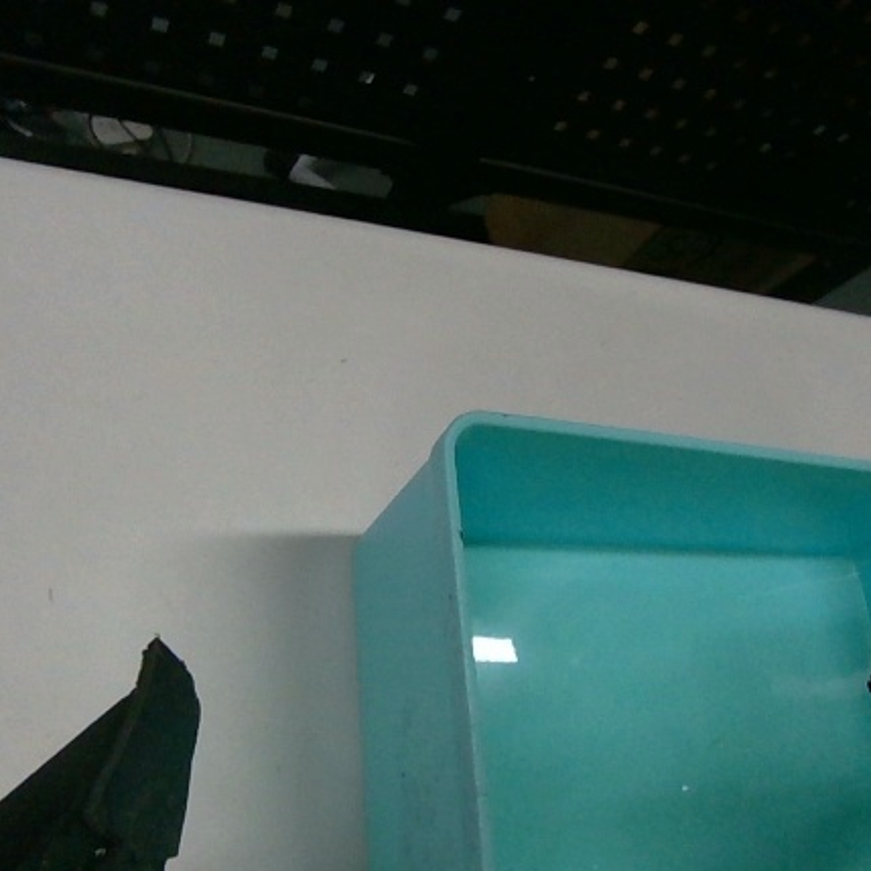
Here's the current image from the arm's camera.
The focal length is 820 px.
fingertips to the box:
10.6 in
